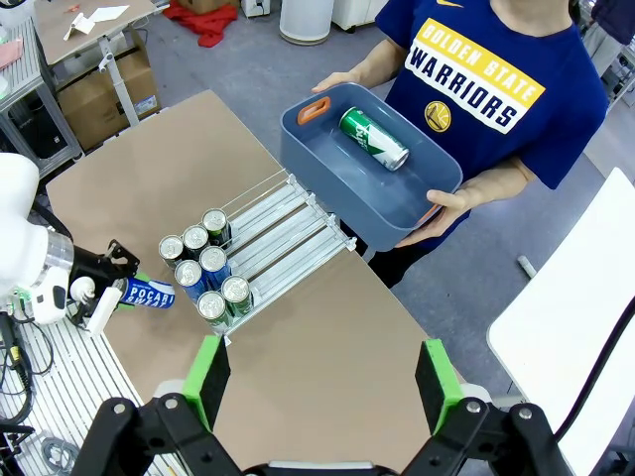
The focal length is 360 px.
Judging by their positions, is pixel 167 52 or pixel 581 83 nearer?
pixel 581 83

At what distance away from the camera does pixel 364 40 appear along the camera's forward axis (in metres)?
2.547

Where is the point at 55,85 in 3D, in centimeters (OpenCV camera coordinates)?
(-177.6, -114.5, 192.2)

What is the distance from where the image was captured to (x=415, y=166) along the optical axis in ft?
2.219

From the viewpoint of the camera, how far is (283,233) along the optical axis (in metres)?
0.853

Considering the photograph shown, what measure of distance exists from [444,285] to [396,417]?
1184mm

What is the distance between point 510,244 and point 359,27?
83.69 inches

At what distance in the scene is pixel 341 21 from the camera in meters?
2.543

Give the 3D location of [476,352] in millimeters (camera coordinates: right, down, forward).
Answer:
(821, 506, 1574)

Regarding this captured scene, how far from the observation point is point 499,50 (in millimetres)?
497

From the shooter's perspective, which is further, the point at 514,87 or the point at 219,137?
the point at 219,137

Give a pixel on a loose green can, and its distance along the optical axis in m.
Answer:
[373,138], 0.657 m

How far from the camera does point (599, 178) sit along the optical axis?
1980mm

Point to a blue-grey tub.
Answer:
[327, 174]

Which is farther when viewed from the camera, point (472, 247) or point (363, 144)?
point (472, 247)

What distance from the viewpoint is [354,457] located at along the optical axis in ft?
2.113

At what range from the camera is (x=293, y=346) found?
2.455 feet

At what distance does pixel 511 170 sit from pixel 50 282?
83.4 centimetres

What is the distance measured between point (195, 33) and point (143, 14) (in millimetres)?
1364
